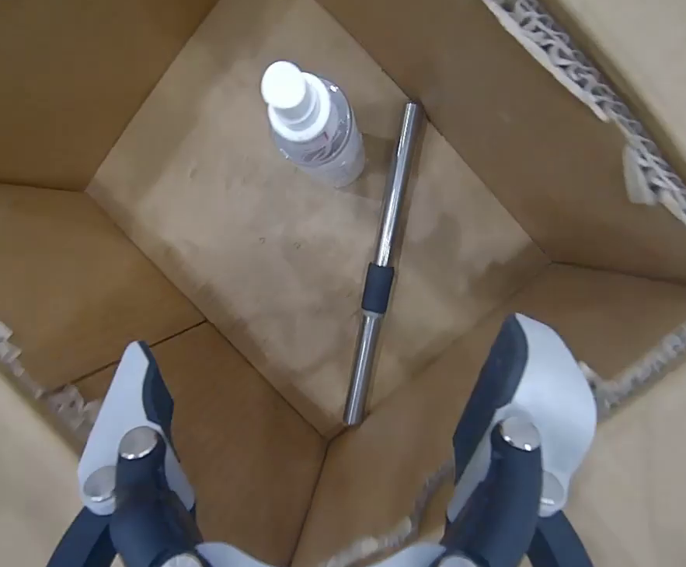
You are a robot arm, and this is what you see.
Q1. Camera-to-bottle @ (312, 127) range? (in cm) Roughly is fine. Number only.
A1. 15

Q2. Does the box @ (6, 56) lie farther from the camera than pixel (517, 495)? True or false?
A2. true

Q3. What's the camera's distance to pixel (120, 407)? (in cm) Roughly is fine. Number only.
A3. 9

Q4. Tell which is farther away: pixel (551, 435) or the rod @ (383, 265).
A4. rod @ (383, 265)

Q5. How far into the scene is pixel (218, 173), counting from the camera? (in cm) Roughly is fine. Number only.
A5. 29

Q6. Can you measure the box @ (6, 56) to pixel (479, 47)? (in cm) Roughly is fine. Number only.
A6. 23

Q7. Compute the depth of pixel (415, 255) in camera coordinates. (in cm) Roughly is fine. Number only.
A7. 28

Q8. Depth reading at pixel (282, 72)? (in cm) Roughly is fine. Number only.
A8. 13

